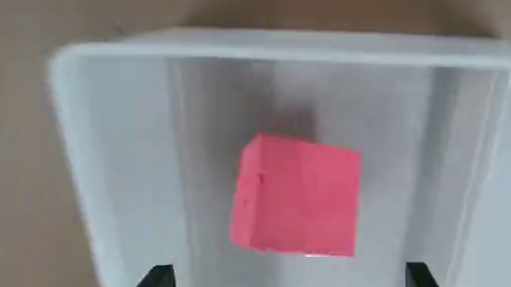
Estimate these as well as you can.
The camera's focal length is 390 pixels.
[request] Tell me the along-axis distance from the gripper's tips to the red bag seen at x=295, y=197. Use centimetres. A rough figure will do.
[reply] Approximately 7 centimetres.
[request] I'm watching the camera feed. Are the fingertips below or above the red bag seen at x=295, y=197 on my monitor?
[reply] Below.
